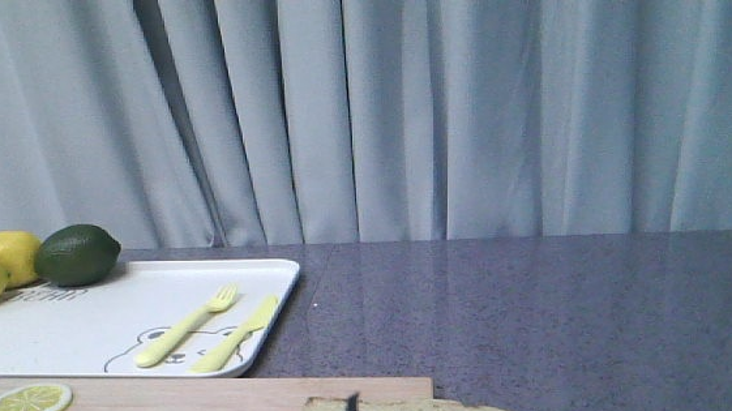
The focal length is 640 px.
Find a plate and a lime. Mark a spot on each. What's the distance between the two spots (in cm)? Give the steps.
Plate: at (42, 329), depth ≈ 61.5 cm
Lime: at (77, 255), depth ≈ 69.0 cm
Offset across the image ≈ 7.6 cm
Depth offset = 69.0 - 61.5 = 7.5 cm
Distance = √(offset across the image² + depth offset²) = √(7.6² + 7.5²) = 10.7 cm
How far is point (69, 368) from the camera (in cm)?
53.4
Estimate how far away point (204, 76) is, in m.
0.748
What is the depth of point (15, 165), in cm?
83.5
